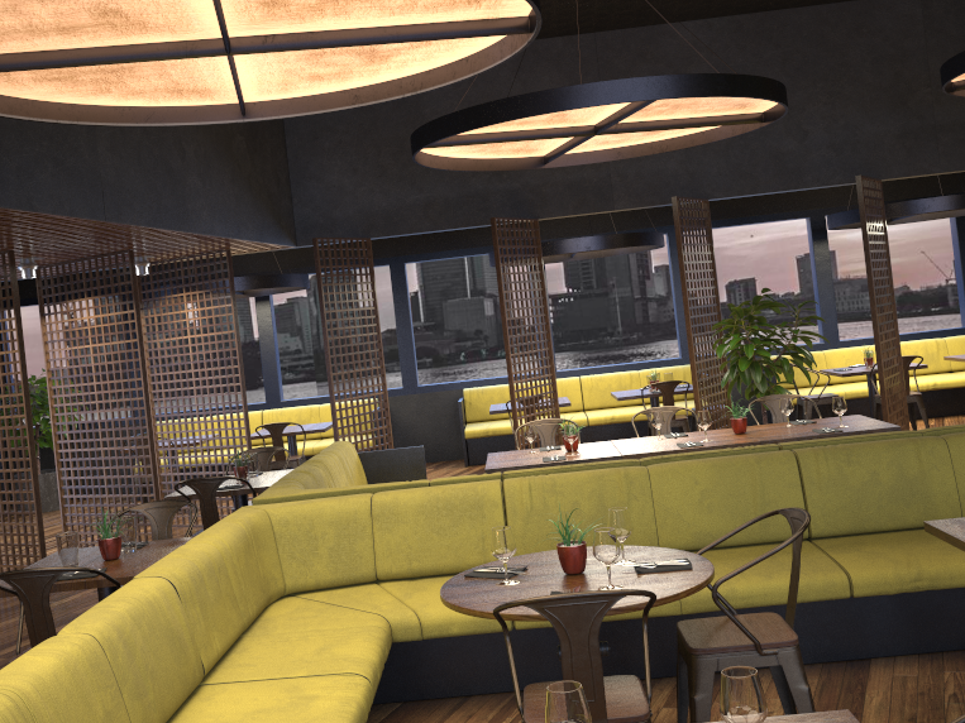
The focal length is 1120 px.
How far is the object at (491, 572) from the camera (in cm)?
432.5
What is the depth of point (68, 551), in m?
5.329
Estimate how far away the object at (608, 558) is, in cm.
391.1
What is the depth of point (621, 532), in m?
4.234
